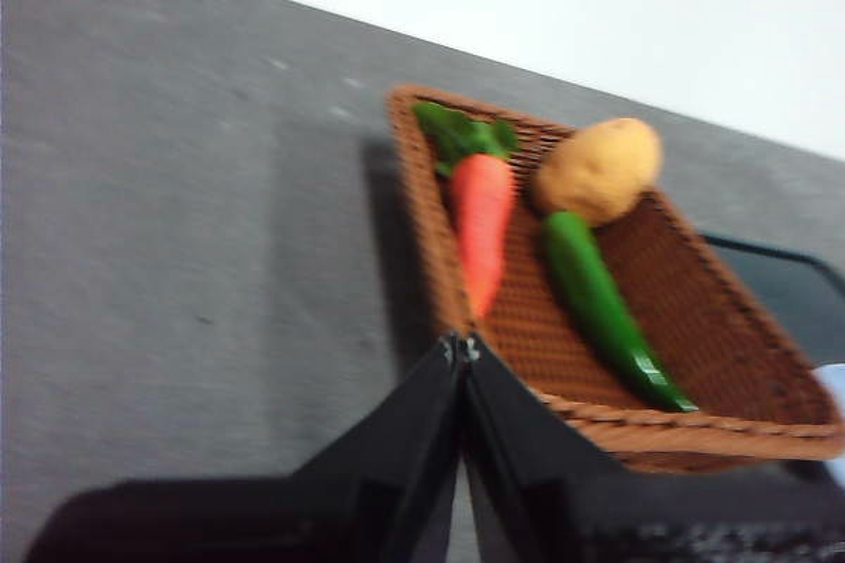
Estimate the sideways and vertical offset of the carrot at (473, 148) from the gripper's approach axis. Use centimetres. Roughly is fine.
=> The sideways and vertical offset from the gripper's axis to the carrot at (473, 148) is 1 centimetre to the right and 3 centimetres down.
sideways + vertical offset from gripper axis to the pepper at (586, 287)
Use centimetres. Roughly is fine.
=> The sideways and vertical offset from the gripper's axis to the pepper at (586, 287) is 7 centimetres to the right and 8 centimetres down.
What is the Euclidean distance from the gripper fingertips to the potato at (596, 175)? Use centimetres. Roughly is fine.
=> Distance is 30 centimetres.
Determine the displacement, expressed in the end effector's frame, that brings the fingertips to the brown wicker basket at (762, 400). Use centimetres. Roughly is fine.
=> Move the gripper 15 centimetres to the right, 12 centimetres down and 15 centimetres forward.
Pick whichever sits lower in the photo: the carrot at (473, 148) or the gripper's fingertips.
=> In the photo, the gripper's fingertips appear lower than the carrot at (473, 148).
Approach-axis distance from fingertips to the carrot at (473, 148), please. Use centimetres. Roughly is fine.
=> Around 30 centimetres forward.
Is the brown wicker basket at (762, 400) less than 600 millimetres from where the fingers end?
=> Yep.
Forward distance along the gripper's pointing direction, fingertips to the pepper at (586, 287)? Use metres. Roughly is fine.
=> Around 0.21 metres forward.
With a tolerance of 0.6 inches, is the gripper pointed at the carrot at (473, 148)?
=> Nope.
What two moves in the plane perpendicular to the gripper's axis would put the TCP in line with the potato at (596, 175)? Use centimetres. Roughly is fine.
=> Aligning the claw with the potato at (596, 175) in the gripper frame takes 9 centimetres to the right and 4 centimetres down.
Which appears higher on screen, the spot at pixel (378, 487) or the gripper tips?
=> In the camera image, the gripper tips appear higher than the spot at pixel (378, 487).
